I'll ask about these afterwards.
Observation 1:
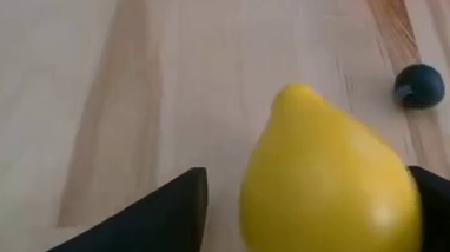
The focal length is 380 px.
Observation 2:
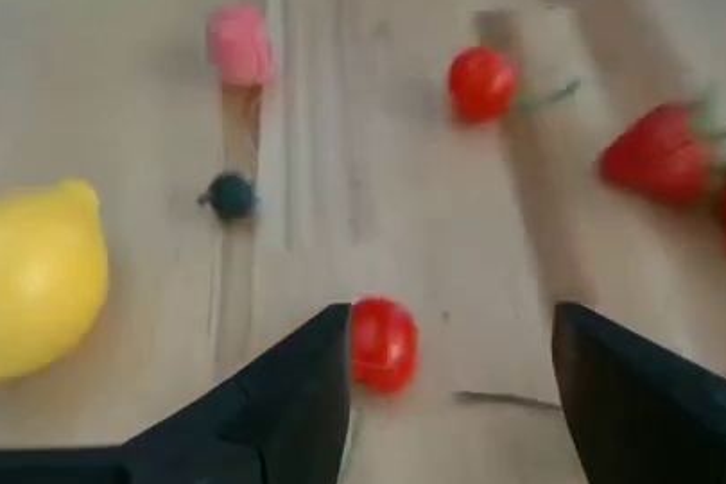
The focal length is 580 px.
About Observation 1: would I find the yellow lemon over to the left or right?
right
